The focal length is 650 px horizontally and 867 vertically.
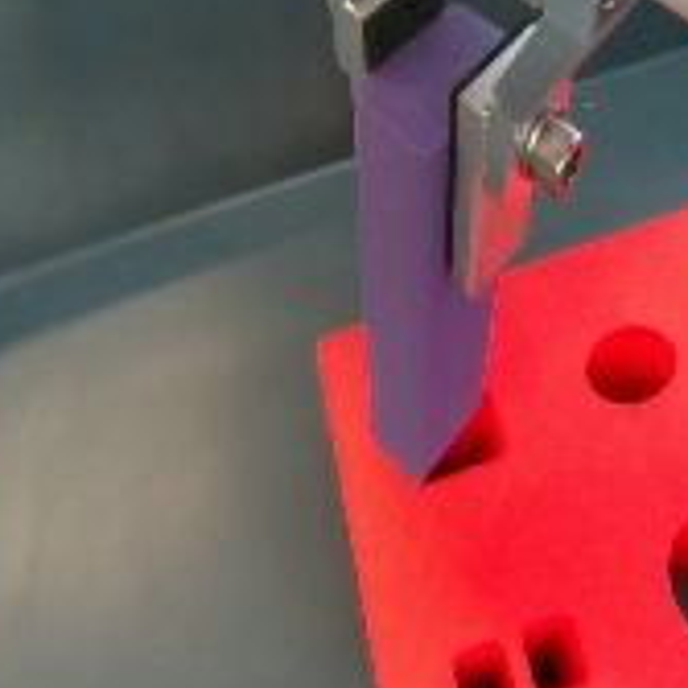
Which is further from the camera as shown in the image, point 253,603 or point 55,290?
point 55,290

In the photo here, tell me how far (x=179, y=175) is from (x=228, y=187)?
27 mm

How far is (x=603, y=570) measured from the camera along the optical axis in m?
0.218

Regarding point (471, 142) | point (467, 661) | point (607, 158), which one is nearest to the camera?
point (471, 142)

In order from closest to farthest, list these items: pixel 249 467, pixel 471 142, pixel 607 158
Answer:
pixel 471 142 → pixel 249 467 → pixel 607 158

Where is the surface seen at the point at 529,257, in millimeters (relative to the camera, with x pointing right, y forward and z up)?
(99, 336, 35)

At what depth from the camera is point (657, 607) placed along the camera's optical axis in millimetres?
211

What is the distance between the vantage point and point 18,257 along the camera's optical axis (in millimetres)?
376

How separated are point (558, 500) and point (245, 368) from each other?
0.551 feet

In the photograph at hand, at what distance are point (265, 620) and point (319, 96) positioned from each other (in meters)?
0.210

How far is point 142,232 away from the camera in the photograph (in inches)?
14.95

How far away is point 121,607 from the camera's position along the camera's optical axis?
29.2 centimetres

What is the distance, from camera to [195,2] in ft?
1.066

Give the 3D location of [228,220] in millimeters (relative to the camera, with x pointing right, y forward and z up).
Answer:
(-65, 375, 53)

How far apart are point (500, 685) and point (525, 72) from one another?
18.1cm

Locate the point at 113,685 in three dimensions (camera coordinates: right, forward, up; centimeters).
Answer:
(-9.6, 27.8, -10.8)

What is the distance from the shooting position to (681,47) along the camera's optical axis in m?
0.383

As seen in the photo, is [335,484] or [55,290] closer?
[335,484]

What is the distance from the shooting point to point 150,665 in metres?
0.279

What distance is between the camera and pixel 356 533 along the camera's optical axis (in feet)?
0.782

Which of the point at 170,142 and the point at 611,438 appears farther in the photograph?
the point at 170,142

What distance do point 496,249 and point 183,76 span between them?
249 mm

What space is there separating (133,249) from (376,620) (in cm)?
22.9
